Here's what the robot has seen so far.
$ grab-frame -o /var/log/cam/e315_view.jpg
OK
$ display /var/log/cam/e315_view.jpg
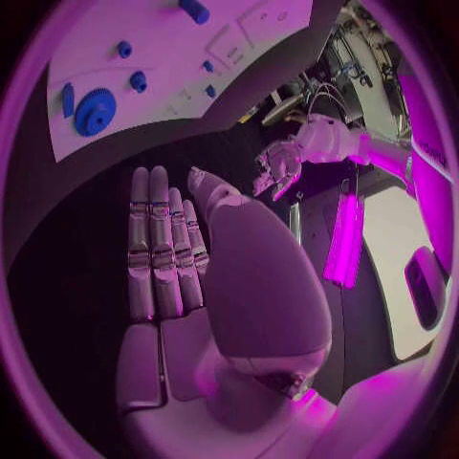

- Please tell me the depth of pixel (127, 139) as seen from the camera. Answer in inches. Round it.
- 8 inches
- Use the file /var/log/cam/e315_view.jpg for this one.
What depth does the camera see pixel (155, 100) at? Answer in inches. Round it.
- 7 inches
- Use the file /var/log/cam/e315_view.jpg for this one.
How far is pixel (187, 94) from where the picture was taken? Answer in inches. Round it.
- 9 inches
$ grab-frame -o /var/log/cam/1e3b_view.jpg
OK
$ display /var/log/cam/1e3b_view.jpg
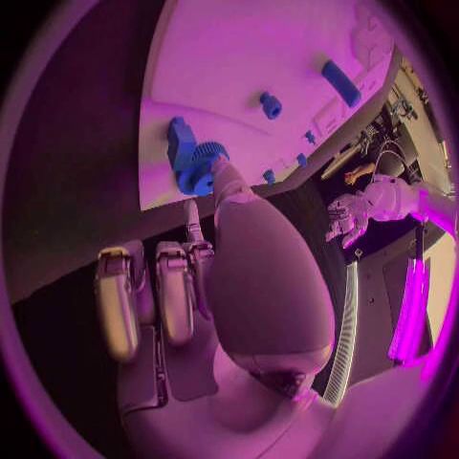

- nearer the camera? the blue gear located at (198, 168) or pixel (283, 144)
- The blue gear located at (198, 168)
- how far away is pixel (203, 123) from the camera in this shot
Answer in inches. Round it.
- 4 inches
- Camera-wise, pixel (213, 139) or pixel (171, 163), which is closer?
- Pixel (171, 163)
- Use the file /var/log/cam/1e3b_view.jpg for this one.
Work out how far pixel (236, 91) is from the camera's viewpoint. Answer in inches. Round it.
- 3 inches
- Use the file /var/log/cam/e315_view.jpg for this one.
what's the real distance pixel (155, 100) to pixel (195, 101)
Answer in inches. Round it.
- 5 inches
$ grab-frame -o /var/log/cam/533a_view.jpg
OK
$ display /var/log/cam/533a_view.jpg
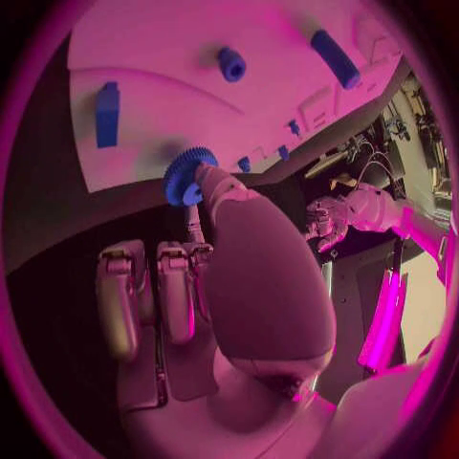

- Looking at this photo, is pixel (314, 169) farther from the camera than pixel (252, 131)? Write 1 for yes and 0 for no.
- 1
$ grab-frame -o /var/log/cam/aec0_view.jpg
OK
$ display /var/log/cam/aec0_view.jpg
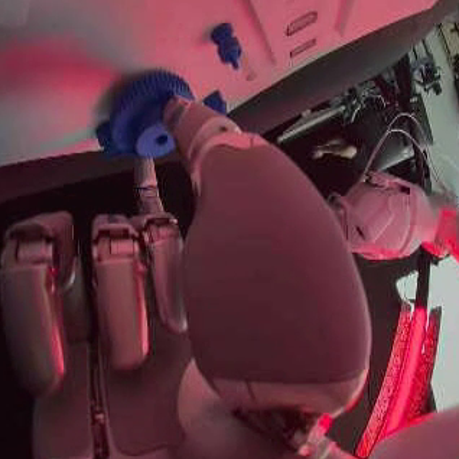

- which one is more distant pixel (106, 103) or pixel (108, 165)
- Pixel (108, 165)
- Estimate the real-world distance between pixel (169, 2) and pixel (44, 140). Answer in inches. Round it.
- 4 inches
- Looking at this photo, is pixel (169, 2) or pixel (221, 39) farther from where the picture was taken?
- Pixel (221, 39)
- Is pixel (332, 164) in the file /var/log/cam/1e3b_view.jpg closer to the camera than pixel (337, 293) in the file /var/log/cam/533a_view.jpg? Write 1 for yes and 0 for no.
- 1
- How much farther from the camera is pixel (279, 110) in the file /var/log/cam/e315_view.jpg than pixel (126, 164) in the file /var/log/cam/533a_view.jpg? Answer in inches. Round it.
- 43 inches
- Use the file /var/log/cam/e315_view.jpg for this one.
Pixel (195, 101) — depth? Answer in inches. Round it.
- 10 inches
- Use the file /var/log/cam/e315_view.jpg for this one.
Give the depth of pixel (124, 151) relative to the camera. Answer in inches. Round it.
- 9 inches
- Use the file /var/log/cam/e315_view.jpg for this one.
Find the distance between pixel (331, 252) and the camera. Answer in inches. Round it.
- 16 inches
